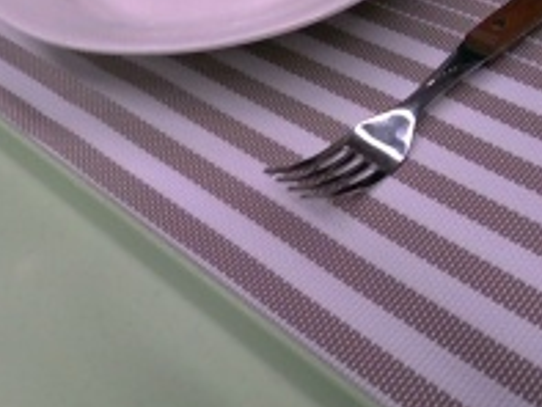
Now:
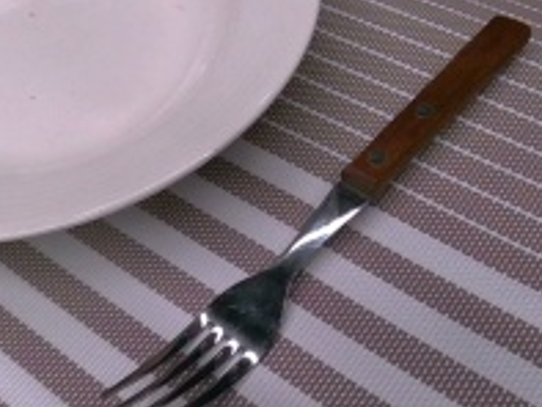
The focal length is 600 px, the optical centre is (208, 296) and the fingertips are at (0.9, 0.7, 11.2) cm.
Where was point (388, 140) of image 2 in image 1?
[503, 11]
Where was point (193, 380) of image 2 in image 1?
[329, 184]
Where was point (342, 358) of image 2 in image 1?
[464, 175]
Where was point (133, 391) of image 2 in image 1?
[274, 190]
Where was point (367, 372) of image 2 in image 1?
[486, 185]
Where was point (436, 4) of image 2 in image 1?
out of view
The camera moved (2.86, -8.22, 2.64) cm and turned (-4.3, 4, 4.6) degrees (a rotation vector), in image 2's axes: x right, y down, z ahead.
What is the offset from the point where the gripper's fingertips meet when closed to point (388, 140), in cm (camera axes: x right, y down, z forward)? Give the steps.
In image 1: (503, 11)
Lens distortion: small
Without the rotation = (503, 11) rotated by (4.3, -4, -4.6) degrees = (438, -58)
Shift in y = -58 - 140 = -198 px
Pixels from centre = -58 - 296 = -354 px
Depth = (focal length * move down - pixels from centre * move ahead) / shift = (600 * (-8.22) - (-354) * 2.64) / (-198) = (-4932 - (-934.56)) / (-198) = -3997.44 / (-198) = 20.2 cm
Right of the camera = (x - centre x) * depth / focal length = (388 - 208) * 20.2 / 600 = 6.1 cm
Down from the camera = (y - centre y) * depth / focal length = (140 - 296) * 20.2 / 600 = -5.3 cm
From the fingertips = (right, down, depth) - fingertips = (6.1, -5.3, 20.2) - (0.9, 0.7, 11.2) = (5.2, -6.0, 9.0) cm
Would closing now pinch that exact spot? no
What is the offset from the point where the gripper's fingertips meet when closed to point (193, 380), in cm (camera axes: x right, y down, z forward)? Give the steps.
In image 1: (329, 184)
Lens distortion: small
Without the rotation = (329, 184) rotated by (4.3, -4, -4.6) degrees = (276, 130)
Shift in y = 130 - 380 = -250 px
Pixels from centre = 130 - 296 = -166 px
Depth = (focal length * move down - pixels from centre * move ahead) / shift = (600 * (-8.22) - (-166) * 2.64) / (-250) = (-4932 - (-438.24)) / (-250) = -4493.76 / (-250) = 18.0 cm
Right of the camera = (x - centre x) * depth / focal length = (193 - 208) * 18.0 / 600 = -0.5 cm
Down from the camera = (y - centre y) * depth / focal length = (380 - 296) * 18.0 / 600 = 2.5 cm
From the fingertips = (right, down, depth) - fingertips = (-0.5, 2.5, 18.0) - (0.9, 0.7, 11.2) = (-1.4, 1.8, 6.8) cm
Would closing now pinch that exact spot? no
